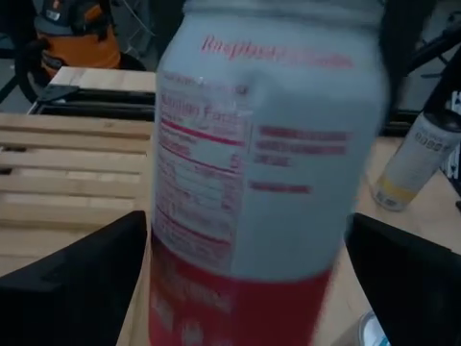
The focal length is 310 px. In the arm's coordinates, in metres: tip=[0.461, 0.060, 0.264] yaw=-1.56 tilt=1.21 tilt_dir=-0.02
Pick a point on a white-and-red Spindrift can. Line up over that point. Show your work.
White-and-red Spindrift can: at (273, 86)
Where the gripper would land: (253, 230)
Offset right in the image ~ -0.002 m
Offset up in the image ~ -0.004 m
Image right, in the arm's axes = (cos(yaw), sin(yaw)) = (cos(-1.56), sin(-1.56)) = (0.011, -1.000)
Image up, in the arm's axes = (-sin(yaw), cos(yaw)) = (1.000, 0.011)
Move = offset right * image right + offset up * image up = -0.002 * (0.011, -1.000) + (-0.004) * (1.000, 0.011) = (-0.004, 0.002) m
Target = tip + move = (0.461, 0.060) + (-0.004, 0.002) = (0.457, 0.062) m
Length of the move = sqrt((-0.004)**2 + 0.002**2) = 0.004 m
Lined up to begin with (within 0.02 m)? 0.004 < 0.02, so yes
